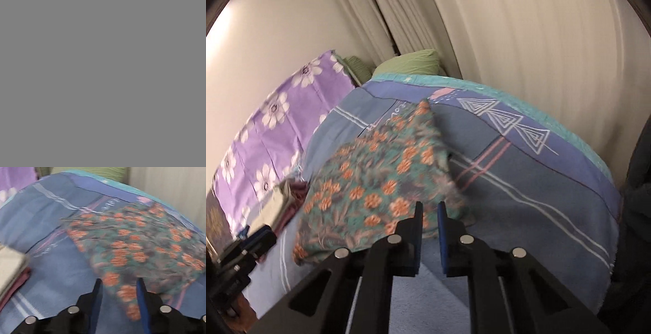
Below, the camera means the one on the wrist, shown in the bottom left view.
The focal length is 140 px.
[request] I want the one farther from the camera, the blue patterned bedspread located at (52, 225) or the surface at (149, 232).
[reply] blue patterned bedspread located at (52, 225)
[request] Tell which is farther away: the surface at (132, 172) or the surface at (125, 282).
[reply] surface at (132, 172)
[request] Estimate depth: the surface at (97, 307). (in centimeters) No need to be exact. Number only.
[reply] 9
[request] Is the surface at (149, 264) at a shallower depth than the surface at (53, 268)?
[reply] yes
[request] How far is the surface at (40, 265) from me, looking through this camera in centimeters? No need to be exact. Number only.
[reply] 23
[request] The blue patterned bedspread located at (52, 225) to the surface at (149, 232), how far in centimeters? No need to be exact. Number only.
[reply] 27
